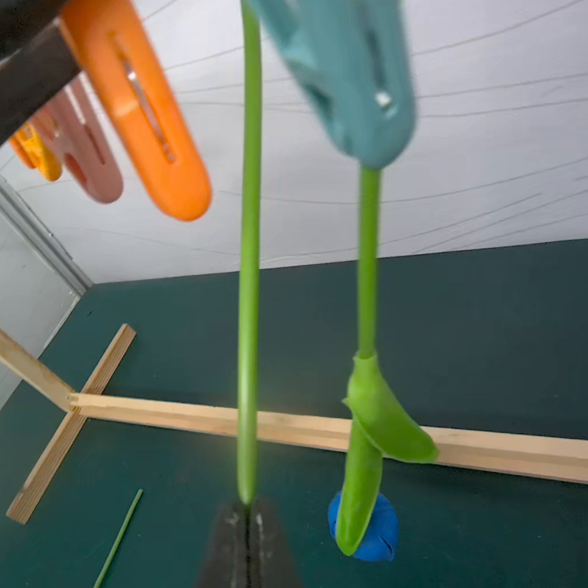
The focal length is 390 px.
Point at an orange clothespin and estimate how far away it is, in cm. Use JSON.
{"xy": [128, 107], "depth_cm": 9.5}
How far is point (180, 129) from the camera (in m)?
0.102
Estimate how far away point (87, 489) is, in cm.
46.2
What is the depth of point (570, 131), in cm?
36.1
